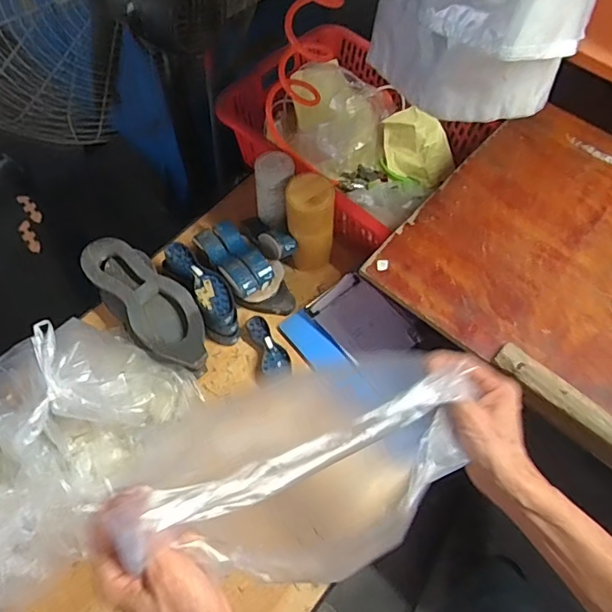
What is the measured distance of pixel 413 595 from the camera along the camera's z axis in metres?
1.314

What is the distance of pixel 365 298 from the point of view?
0.898 meters

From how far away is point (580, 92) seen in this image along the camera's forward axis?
89.6 centimetres

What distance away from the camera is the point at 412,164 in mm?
999

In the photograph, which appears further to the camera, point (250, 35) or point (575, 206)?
point (250, 35)

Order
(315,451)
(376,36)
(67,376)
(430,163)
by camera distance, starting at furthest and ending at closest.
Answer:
(430,163) → (67,376) → (376,36) → (315,451)

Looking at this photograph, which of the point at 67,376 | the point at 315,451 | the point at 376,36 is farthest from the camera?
the point at 67,376

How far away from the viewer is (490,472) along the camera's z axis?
44.8 cm

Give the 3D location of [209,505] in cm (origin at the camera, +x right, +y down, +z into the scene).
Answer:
(-7.0, 14.5, 37.0)

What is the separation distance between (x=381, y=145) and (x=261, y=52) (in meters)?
0.361

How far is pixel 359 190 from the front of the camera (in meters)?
0.958

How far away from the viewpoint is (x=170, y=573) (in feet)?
1.147

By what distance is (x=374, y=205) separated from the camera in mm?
946

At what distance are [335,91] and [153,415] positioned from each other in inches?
26.83

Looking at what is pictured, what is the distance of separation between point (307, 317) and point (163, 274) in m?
0.261

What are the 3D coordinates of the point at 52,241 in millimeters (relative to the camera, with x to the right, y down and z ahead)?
(-761, -194, 1522)

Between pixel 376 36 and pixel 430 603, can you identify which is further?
pixel 430 603

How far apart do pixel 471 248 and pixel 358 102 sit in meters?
0.398

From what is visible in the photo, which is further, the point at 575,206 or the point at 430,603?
the point at 430,603

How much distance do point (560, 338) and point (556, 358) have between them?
3.6cm

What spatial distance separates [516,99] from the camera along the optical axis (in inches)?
20.71

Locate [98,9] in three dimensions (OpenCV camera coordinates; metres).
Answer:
(-0.331, -0.473, 0.808)

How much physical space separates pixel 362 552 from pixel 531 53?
452mm
